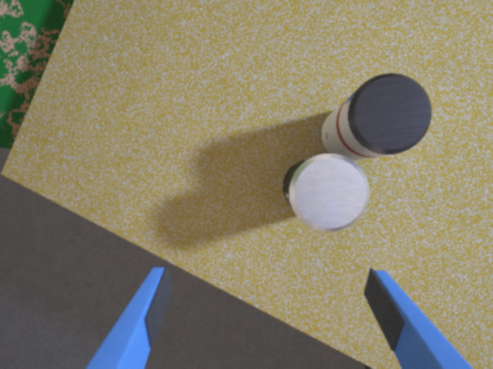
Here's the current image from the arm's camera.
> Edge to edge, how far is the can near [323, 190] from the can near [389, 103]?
14mm
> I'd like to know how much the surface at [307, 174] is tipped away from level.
1 deg
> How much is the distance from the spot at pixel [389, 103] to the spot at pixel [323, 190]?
87mm
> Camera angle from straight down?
5 deg
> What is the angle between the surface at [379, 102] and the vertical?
90 deg
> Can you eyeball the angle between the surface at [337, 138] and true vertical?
0 deg
